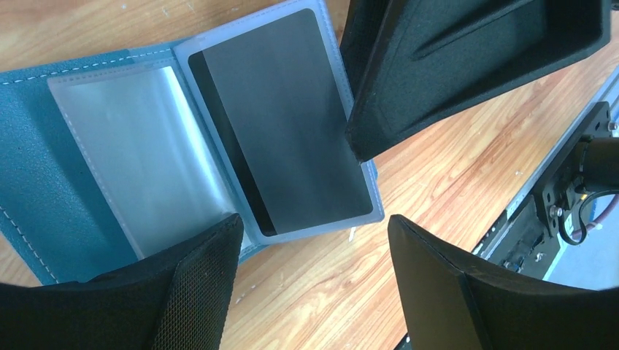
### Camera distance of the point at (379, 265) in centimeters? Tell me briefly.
The camera is 21 centimeters from the point at (379, 265).

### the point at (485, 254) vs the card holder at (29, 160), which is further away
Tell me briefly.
It's the point at (485, 254).

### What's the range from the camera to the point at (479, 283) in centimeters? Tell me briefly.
It's 7 centimeters away.

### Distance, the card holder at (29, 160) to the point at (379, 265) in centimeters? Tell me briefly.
It's about 19 centimeters.

